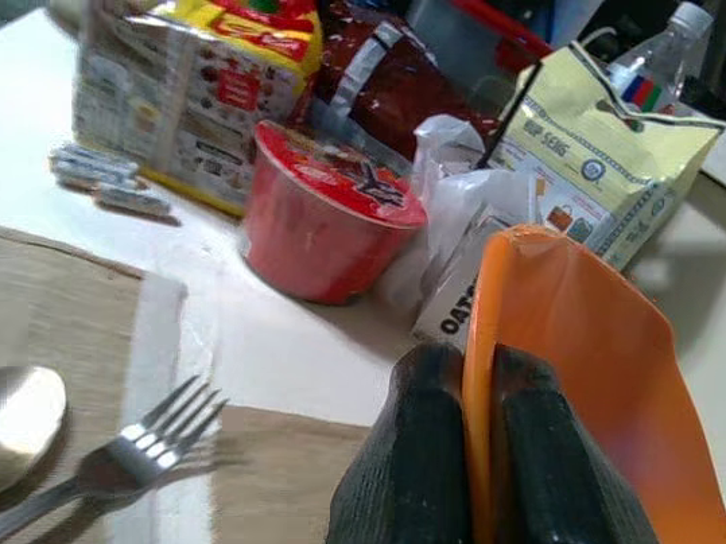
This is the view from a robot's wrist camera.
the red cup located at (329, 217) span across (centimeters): 10.6
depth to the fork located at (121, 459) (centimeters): 21.5
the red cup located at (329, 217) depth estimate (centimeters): 31.7
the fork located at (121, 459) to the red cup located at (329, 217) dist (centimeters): 16.8
